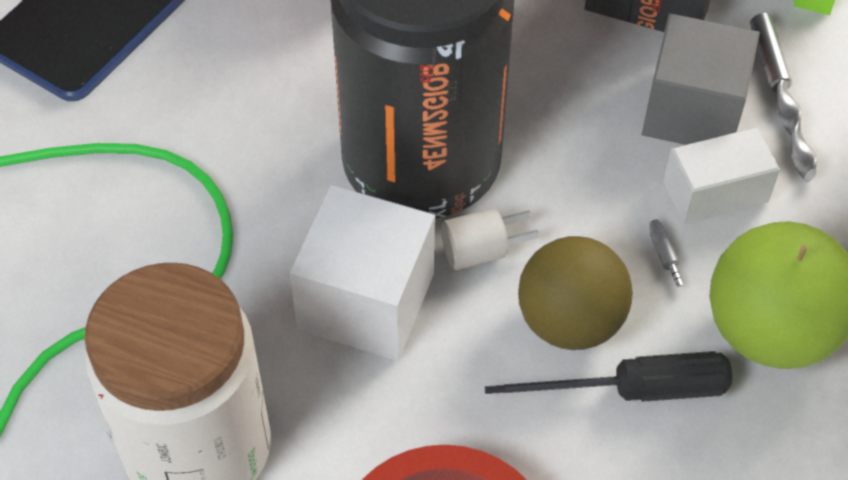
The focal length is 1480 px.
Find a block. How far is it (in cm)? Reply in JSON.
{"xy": [363, 272], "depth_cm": 70.9}
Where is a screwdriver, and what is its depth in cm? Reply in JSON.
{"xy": [650, 378], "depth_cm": 71.7}
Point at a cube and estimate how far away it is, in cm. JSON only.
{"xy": [699, 81], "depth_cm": 78.1}
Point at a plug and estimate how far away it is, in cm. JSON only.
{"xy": [665, 250], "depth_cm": 77.2}
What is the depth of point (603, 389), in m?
0.74
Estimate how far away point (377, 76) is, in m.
0.69
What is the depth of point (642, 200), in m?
0.80
